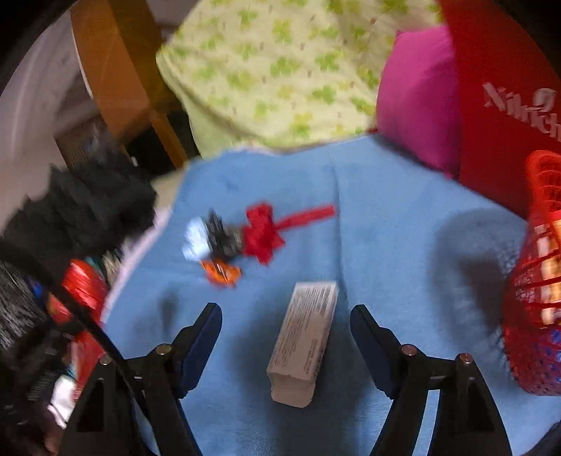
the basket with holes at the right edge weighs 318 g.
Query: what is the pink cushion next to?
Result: it's next to the yellow-green patterned cloth.
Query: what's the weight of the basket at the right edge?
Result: the basket weighs 318 g.
Query: How far apart, point to point, are the orange wrapper at (223, 272) and the spot at (267, 232) in metres?
Result: Measured point to point, the orange wrapper at (223, 272) and the spot at (267, 232) are 0.088 metres apart.
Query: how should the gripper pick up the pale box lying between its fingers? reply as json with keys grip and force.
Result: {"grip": "close the fingers on its two long sides", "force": "gentle, so it doesn't get crushed"}
Query: Give me the depth of the spot at (267, 232). Give it in metres.
Result: From the viewpoint of this photo, the spot at (267, 232) is 0.319 metres away.
Query: If you measured straight from the spot at (195, 239) to the dark crumpled wrapper at (223, 237) with a ruler, what would you get in metres?
Result: A string stretched from the spot at (195, 239) to the dark crumpled wrapper at (223, 237) would measure 0.051 metres.
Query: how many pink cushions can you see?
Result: just one
